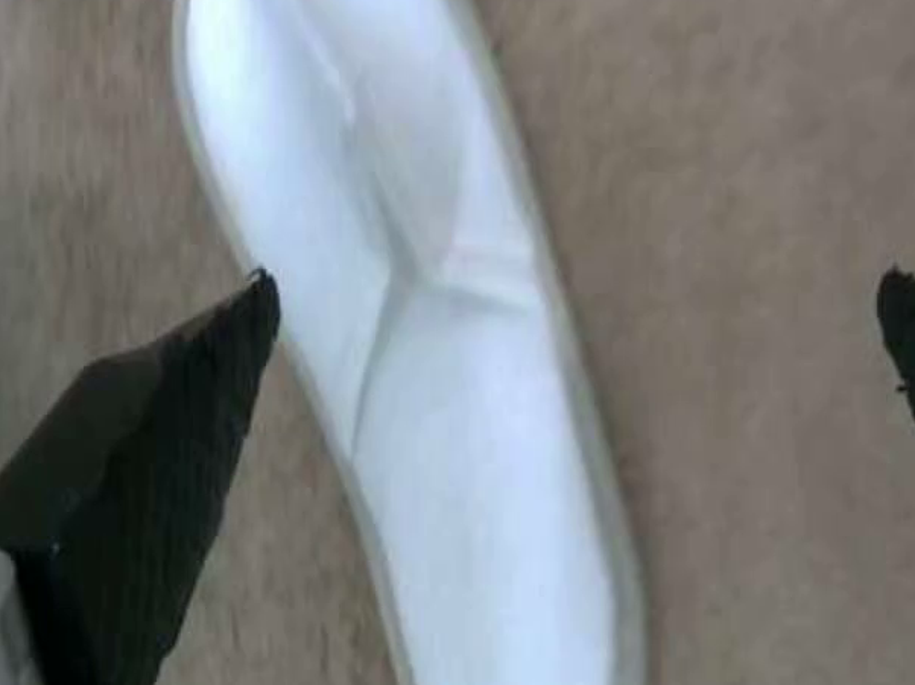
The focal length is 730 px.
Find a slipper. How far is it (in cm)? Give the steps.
Position in the image: (430, 366)
Endpoints: (298, 370), (556, 271)
Size in the image = √((556 - 298)² + (370 - 271)²) = 276 px
Actual size ≈ 9.2 cm
Depth = focal length · actual size / size in the image = 730 · 9.2 / 276 = 24.3 cm
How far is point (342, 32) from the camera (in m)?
0.232
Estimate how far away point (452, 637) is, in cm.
22.5
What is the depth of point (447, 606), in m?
0.225
